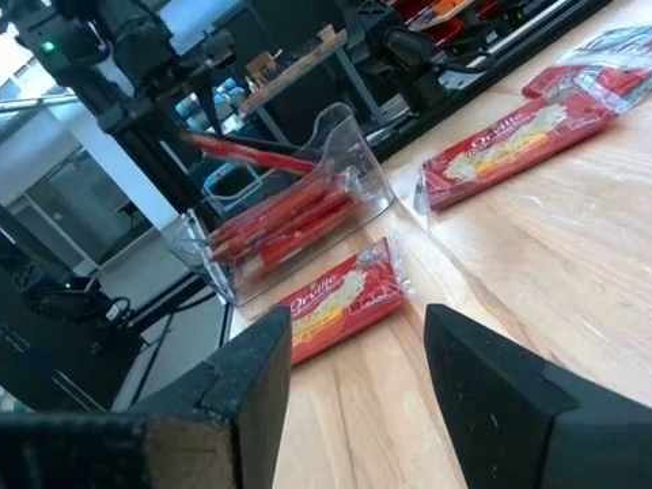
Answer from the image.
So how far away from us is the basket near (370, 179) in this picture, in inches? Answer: Roughly 18.5 inches.
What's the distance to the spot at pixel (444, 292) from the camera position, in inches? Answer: Roughly 12.0 inches.
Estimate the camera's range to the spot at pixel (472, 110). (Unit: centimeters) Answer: Roughly 56.3 centimeters.
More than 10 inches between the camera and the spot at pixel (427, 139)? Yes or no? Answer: Yes.
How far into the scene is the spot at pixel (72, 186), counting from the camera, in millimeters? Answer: Roughly 4328 millimeters.
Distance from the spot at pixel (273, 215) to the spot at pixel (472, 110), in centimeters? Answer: Roughly 29.1 centimeters.
